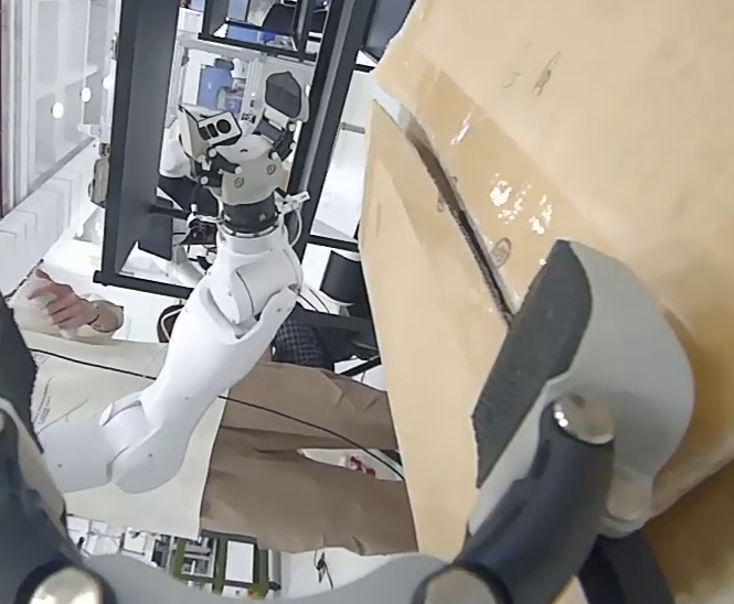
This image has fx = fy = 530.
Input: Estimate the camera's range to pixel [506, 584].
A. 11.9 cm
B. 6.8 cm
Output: B
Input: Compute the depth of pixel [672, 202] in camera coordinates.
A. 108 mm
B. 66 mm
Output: A
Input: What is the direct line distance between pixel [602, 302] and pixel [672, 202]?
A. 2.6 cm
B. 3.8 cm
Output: B
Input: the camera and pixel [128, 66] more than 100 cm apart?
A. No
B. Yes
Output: A
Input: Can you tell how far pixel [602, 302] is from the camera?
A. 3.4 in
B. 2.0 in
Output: A
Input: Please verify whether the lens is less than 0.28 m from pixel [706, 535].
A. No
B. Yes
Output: B
